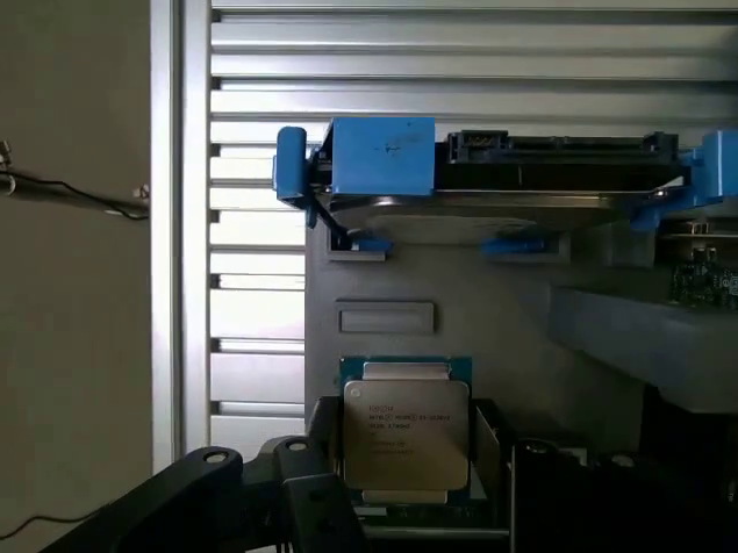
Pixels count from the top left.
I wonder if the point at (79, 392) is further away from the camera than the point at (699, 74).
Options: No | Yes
Yes
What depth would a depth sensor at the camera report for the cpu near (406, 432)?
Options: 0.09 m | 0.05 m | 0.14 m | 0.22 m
0.14 m
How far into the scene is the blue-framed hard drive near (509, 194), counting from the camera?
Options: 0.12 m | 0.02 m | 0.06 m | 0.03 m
0.12 m
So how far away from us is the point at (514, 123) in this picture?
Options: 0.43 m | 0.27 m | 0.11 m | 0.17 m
0.27 m
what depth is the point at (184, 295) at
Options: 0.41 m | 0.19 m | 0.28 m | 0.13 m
0.28 m
